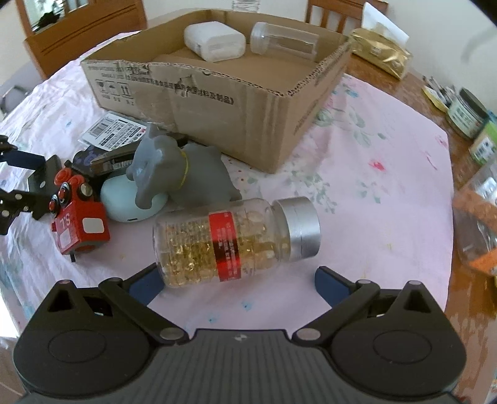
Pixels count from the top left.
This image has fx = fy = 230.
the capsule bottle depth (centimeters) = 11.8
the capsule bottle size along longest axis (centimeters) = 9.1
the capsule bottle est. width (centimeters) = 4.3
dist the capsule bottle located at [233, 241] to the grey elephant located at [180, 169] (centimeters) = 5.1
